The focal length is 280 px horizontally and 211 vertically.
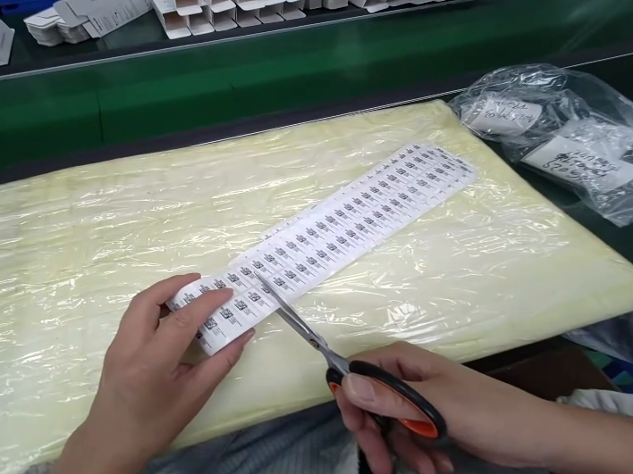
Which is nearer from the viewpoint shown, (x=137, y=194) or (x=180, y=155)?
(x=137, y=194)

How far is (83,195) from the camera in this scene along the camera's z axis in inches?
10.21

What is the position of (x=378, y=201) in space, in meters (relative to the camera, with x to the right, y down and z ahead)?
(0.064, -0.051, 0.314)

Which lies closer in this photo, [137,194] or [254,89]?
[137,194]

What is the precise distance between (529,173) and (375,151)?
0.657ft

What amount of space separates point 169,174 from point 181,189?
32 millimetres

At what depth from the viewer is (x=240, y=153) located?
31.5 centimetres

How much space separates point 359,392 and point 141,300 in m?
0.150

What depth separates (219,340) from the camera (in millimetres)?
197

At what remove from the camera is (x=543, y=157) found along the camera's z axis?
0.373 m

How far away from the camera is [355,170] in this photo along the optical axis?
0.330m

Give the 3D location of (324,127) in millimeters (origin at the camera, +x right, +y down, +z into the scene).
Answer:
(12, -189, 351)

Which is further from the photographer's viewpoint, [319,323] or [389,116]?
[389,116]

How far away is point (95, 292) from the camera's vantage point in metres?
0.236

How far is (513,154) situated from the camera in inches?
15.63

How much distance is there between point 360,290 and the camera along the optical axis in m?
0.277

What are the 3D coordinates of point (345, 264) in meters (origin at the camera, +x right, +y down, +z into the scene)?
(0.025, 0.032, 0.276)

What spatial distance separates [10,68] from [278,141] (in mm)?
563

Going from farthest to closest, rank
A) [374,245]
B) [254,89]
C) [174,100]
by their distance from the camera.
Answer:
[254,89] → [174,100] → [374,245]

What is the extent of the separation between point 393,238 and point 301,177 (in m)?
0.128

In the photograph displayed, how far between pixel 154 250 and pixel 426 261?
267 mm

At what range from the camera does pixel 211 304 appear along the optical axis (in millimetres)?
197

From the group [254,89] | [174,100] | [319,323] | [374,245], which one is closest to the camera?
[319,323]
